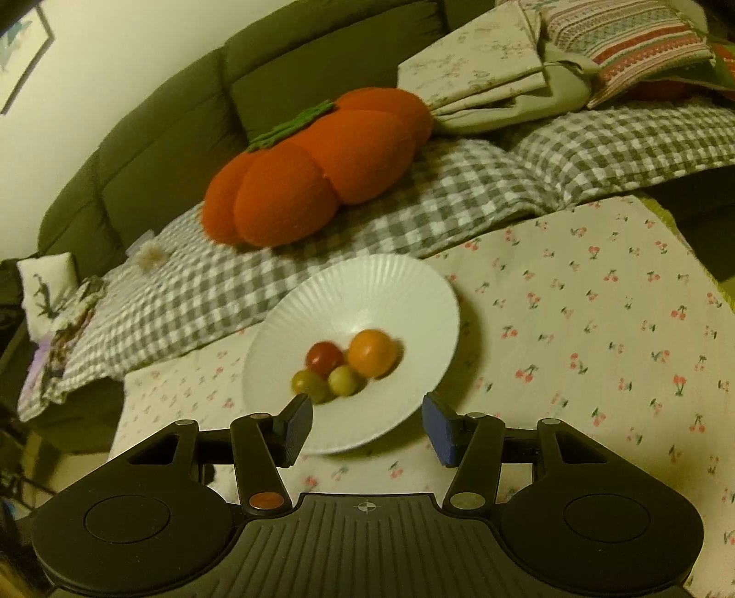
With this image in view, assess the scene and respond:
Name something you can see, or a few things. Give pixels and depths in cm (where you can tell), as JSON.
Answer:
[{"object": "white ribbed plate", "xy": [391, 285], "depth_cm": 33.3}, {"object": "red tomato", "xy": [325, 358], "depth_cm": 30.2}, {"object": "orange fruit", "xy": [372, 353], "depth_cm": 28.1}, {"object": "big orange pumpkin cushion", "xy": [316, 166], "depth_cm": 35.0}, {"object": "yellow-green tomato", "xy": [310, 385]}]

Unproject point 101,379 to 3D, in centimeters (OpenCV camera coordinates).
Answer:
(-53.6, 12.4, 52.7)

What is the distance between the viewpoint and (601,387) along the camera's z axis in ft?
0.68

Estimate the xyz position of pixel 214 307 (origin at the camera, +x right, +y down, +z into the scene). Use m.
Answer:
(-0.209, -0.015, 0.434)

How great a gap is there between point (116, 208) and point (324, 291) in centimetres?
98.4

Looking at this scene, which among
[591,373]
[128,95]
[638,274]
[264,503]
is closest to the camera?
[264,503]

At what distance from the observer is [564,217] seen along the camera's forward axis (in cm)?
30.8

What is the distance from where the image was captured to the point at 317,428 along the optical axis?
261mm

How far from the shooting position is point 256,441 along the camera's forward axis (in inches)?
3.15

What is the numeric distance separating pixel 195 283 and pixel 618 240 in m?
0.54

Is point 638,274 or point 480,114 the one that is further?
point 480,114

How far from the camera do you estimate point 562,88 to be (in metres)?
0.35

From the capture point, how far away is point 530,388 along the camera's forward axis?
0.24m

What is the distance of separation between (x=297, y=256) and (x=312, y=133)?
0.510 ft

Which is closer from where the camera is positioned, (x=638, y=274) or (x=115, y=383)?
(x=638, y=274)

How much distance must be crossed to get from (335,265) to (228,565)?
34.5cm

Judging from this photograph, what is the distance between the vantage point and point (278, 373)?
324 millimetres

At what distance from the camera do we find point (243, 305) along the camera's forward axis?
16.58 inches
